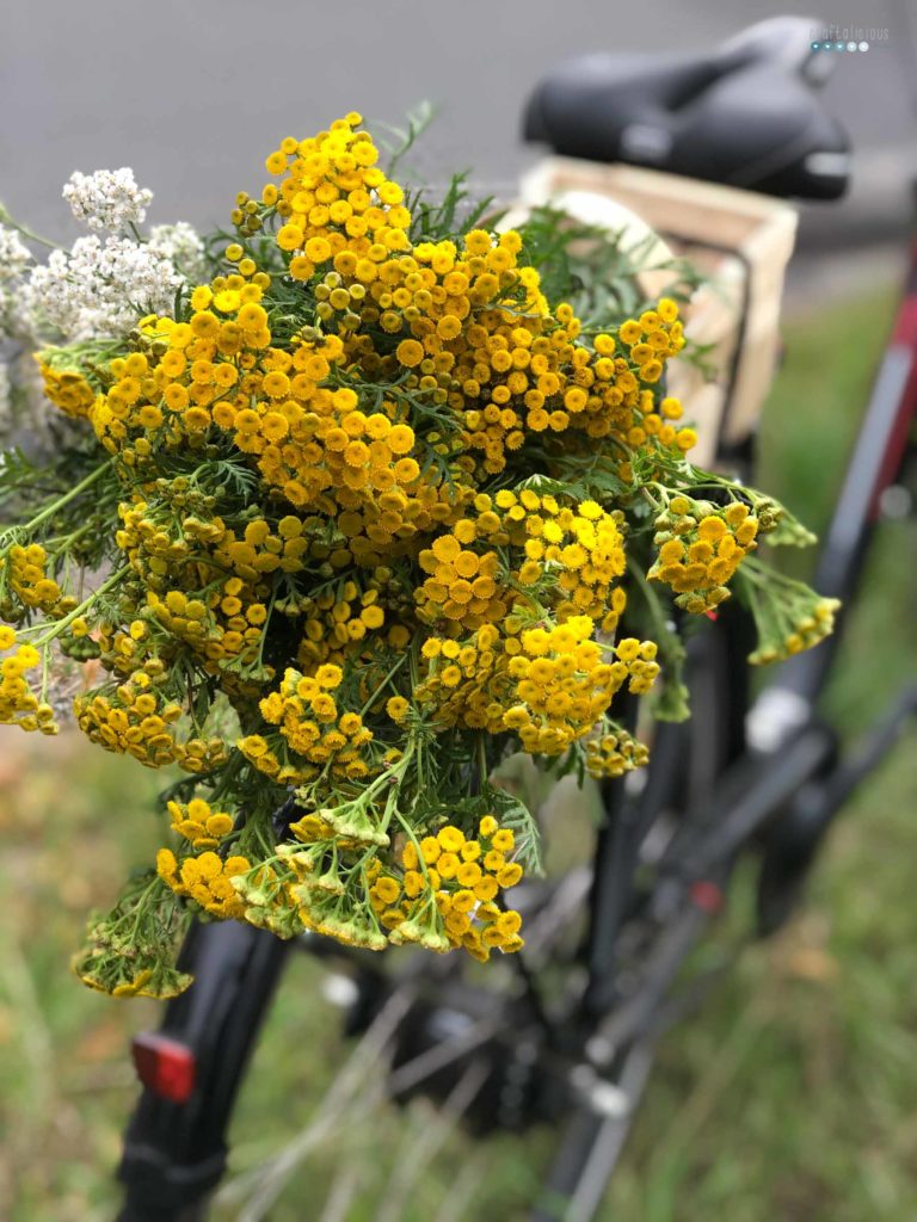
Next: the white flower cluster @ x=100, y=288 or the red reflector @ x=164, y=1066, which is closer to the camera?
the white flower cluster
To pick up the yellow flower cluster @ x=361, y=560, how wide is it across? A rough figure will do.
360mm
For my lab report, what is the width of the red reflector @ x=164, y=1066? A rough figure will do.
46mm
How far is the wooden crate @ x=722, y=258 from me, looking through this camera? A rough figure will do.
1332mm
